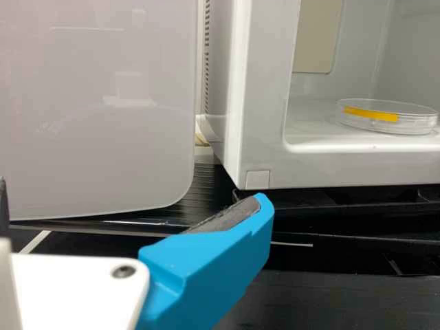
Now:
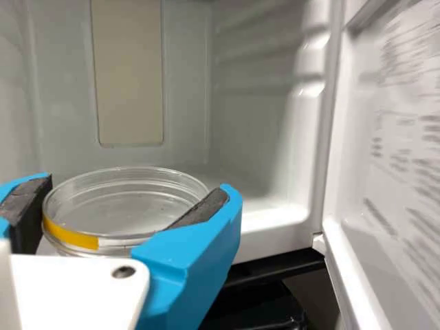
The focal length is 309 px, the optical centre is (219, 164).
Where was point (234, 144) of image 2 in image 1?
[424, 71]
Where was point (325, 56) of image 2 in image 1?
out of view
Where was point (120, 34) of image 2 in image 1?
out of view
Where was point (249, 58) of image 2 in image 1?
out of view
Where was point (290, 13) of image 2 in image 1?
out of view
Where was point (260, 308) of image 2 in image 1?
out of view
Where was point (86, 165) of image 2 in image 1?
hidden
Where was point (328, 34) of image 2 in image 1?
out of view
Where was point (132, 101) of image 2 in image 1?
[311, 25]
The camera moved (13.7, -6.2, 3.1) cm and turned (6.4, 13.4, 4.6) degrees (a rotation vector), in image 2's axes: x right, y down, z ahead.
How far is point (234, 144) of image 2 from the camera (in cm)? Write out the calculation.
Match in image 1: (424, 71)
Lens distortion: small
With the camera's turn undone = (424, 71) rotated by (-6.4, -13.4, -4.6) degrees = (323, 104)
Disparity in x = 323 - 234 = 89 px
Pixels from centre = 323 - 219 = 104 px
Depth = (focal length * move right - pixels from centre * move ahead) / disparity = (309 * 13.7 - 104 * 3.1) / 89 = (4233.3 - 322.4) / 89 = 3910.9 / 89 = 43.9 cm
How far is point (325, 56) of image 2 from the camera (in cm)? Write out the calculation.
Match in image 1: out of view, so can't triangulate
Depth ≈ 27.6 cm
